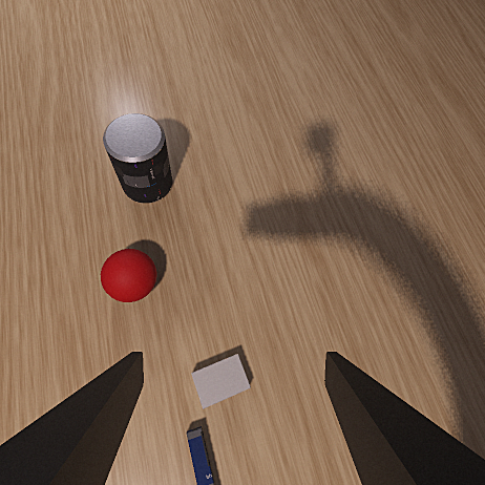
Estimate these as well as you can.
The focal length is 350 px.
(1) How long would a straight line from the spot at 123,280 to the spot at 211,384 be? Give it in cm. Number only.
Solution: 15.8
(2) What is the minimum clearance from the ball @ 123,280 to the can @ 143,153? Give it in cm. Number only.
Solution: 8.5
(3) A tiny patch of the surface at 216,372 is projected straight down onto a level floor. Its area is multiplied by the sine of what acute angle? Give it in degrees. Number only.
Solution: 90
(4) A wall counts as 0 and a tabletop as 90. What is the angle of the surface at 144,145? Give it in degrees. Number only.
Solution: 90
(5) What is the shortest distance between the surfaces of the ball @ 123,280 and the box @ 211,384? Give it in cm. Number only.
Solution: 10.7
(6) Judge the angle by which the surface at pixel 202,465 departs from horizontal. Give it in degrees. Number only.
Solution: 0
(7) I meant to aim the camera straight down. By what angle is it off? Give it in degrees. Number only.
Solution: 23
